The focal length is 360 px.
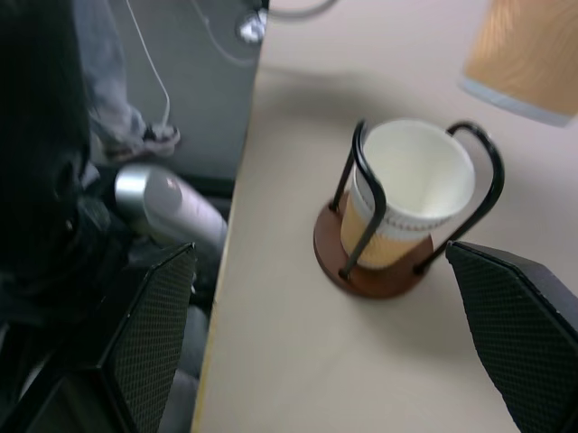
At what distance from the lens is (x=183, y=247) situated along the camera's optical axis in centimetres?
9.6

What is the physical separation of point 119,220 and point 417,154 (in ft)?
1.091

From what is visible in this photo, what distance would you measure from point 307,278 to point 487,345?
21.3 centimetres

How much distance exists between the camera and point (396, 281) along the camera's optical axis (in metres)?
0.291

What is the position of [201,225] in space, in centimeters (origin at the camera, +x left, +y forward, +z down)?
(12.4, 52.5, 1.4)

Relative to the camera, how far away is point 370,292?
28.5 centimetres

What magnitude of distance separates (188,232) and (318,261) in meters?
0.264

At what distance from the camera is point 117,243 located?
0.394 meters

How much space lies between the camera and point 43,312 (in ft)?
1.133

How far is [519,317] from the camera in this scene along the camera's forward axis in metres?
0.072

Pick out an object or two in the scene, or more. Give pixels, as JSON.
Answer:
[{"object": "wire cup holder", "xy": [377, 283]}]

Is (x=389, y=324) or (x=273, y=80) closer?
(x=389, y=324)

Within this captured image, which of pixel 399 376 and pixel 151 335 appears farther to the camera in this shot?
pixel 399 376

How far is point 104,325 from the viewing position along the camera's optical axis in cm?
6.2

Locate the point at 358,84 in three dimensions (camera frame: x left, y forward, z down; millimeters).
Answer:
(-84, 409, -151)

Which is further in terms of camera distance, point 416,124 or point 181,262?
point 416,124

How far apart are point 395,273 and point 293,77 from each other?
9.83 inches

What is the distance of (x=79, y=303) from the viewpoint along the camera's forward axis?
0.364m
